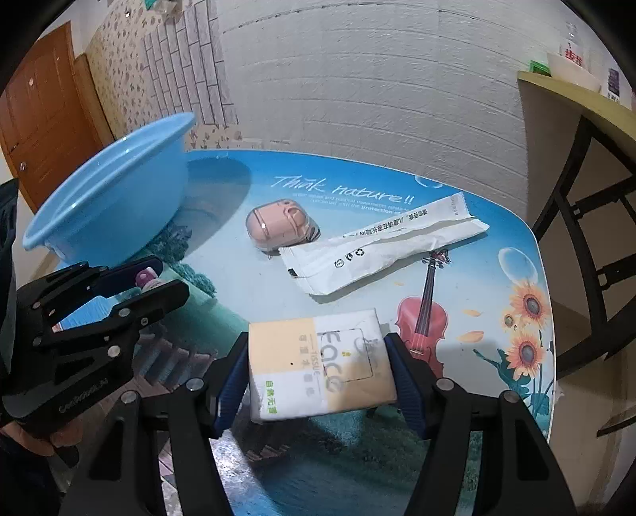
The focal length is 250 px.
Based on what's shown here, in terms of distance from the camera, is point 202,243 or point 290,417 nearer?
point 290,417

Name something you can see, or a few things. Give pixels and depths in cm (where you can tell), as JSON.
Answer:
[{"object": "blue basin", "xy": [107, 199]}, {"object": "tissue pack", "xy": [318, 365], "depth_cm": 9.7}]

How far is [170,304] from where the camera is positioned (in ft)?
0.43

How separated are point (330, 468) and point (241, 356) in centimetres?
7.5

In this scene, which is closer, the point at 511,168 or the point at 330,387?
the point at 330,387

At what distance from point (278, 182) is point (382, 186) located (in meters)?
0.12

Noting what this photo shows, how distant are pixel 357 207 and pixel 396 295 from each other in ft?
0.33

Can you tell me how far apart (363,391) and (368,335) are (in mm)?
27

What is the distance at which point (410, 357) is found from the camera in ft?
0.30

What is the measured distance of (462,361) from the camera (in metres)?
0.12

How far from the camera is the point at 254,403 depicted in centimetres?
8.7

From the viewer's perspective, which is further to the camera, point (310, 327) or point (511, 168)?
point (511, 168)

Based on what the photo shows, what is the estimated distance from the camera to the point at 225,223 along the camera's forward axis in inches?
8.58

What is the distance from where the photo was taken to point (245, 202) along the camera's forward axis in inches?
9.40

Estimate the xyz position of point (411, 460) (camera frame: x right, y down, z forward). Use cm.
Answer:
(4.9, 9.9, 9.3)

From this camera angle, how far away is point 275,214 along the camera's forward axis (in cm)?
17.6

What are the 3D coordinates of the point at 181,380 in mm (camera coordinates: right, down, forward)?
(-87, 68, 125)

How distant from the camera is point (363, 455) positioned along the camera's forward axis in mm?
97
